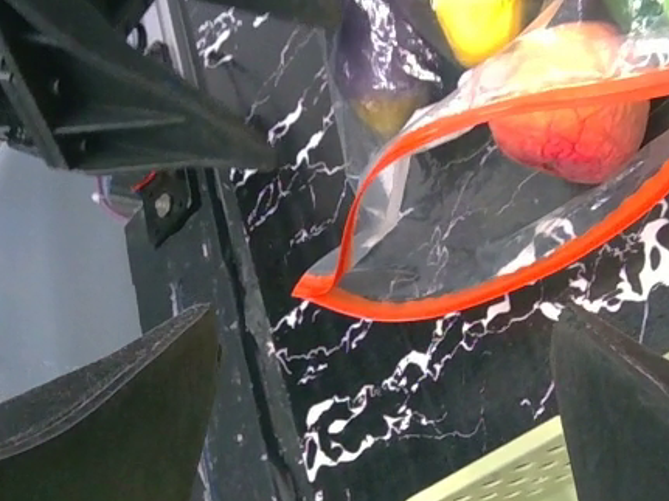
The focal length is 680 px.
**Question:** Is the spot at pixel (227, 162) less than 6.1 inches away from where the picture was taken?
**Answer:** no

**Question:** How far does the spot at pixel (416, 236) sit from the spot at pixel (252, 166)?
**Answer:** 5.1 inches

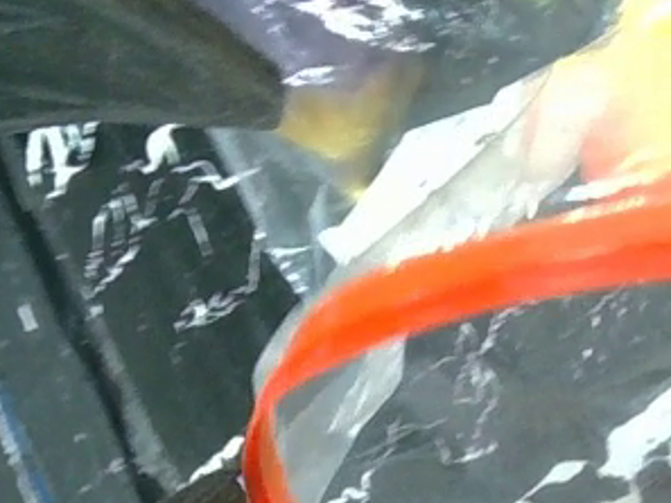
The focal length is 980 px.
**Question:** Is the spot at pixel (620, 398) less than 17 inches away from where the picture was taken?
**Answer:** yes

**Question:** How far does the spot at pixel (5, 14) sit from the spot at pixel (116, 269)?
**Answer:** 8.8 inches

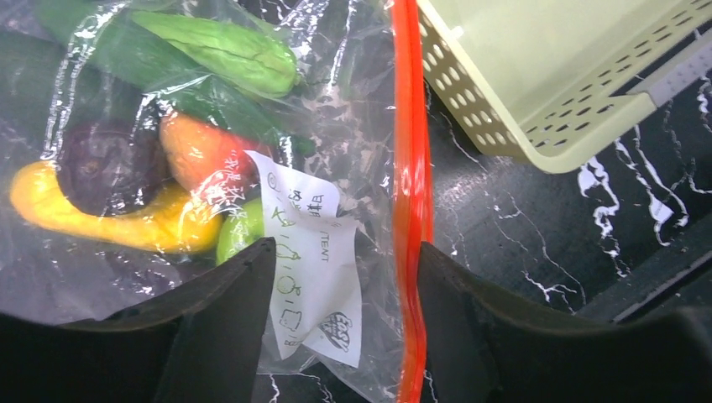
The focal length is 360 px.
**Question:** Is the spot at pixel (155, 223) less than 11 inches away from where the picture was taken?
**Answer:** yes

**Question:** How far does the spot at pixel (243, 220) sit from the spot at pixel (155, 223)?
**Answer:** 2.2 inches

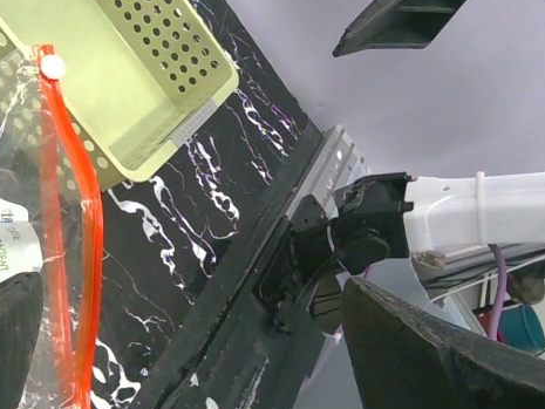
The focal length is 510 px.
**Question:** Is the spot at pixel (318, 103) less than 20 inches away from where the picture was taken?
**Answer:** no

**Question:** How far does the spot at pixel (113, 298) sit from the spot at pixel (310, 355)?
**Answer:** 10.2 inches

